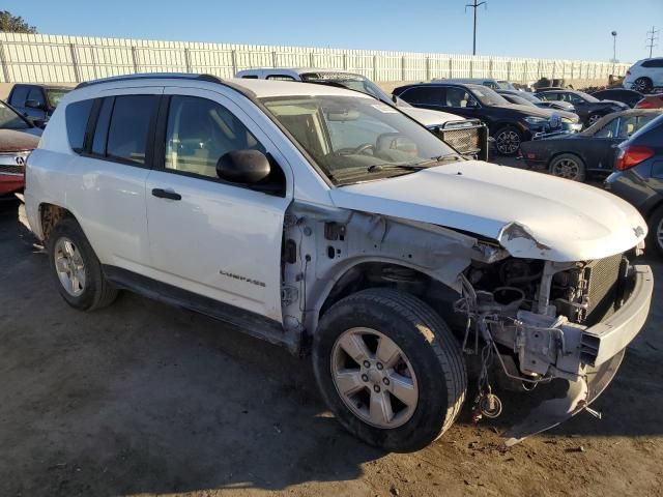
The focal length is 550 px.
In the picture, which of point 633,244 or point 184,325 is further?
point 184,325

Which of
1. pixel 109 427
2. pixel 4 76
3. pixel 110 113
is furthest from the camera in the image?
pixel 4 76

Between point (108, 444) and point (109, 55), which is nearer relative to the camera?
point (108, 444)

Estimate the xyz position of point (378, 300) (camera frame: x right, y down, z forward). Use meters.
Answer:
(0.24, 0.27, 2.84)

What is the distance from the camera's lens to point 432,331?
8.87ft

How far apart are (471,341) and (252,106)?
187 centimetres

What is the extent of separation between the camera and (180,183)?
3.59 m

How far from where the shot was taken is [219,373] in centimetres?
382

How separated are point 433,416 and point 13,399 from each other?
2.67 meters

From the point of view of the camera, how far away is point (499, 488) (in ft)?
8.89

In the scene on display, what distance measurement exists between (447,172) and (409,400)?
1.45m

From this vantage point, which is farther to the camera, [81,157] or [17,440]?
[81,157]

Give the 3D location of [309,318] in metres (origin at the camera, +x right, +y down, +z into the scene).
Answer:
(-0.13, 0.41, 3.25)

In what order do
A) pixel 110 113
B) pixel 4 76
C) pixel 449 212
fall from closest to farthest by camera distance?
pixel 449 212 → pixel 110 113 → pixel 4 76

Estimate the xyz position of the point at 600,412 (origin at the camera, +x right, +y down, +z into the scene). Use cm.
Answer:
(161, 98, 329)

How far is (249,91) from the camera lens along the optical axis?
347 cm

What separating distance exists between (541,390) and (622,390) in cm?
51

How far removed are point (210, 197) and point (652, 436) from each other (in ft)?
9.51

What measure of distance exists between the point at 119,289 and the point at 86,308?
12.4 inches

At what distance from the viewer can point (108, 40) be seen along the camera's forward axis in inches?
985

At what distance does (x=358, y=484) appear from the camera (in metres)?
2.75

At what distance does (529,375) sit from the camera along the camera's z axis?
2797mm

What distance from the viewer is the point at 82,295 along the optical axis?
4.67 m
